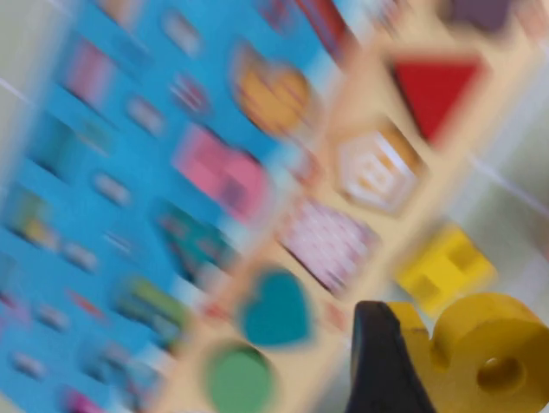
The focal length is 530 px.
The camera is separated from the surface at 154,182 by 0.242 metres.
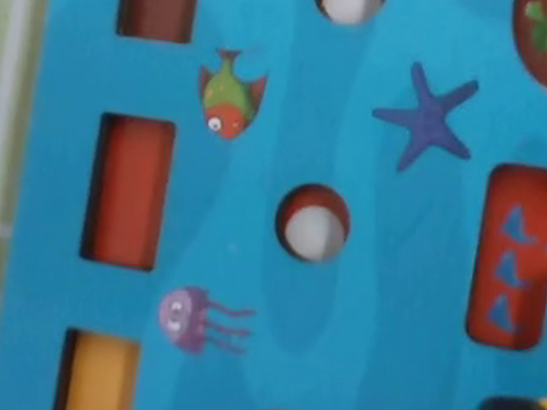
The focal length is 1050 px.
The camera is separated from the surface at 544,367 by 0.151 metres.
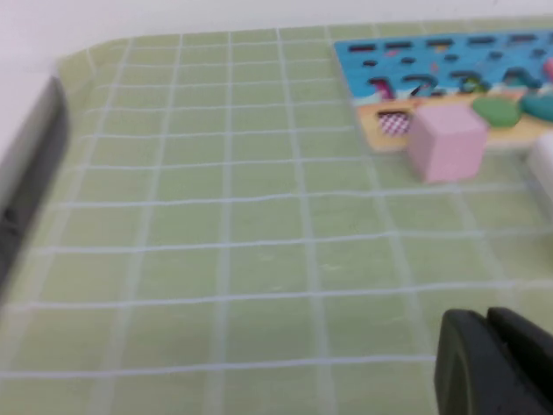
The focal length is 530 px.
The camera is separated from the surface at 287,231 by 0.310 metres.
